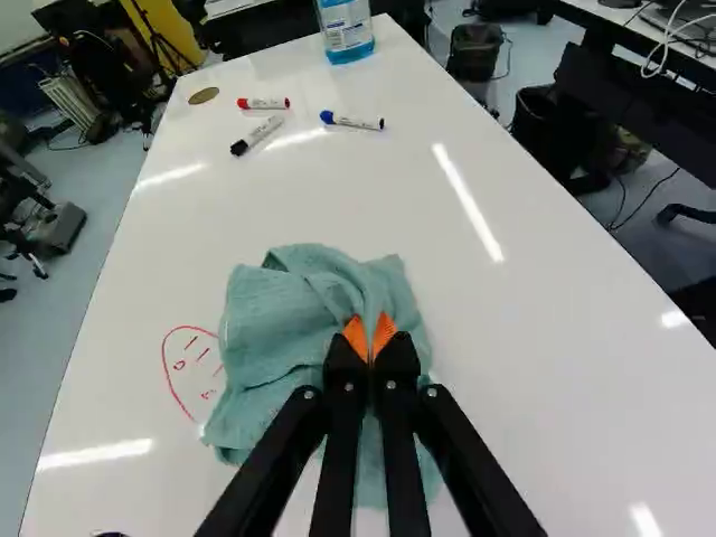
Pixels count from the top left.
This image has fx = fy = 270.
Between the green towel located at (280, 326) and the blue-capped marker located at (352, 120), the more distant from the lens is the blue-capped marker.
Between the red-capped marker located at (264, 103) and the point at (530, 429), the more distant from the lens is the red-capped marker located at (264, 103).
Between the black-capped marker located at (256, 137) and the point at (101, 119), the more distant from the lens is the point at (101, 119).
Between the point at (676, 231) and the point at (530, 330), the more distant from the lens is the point at (676, 231).
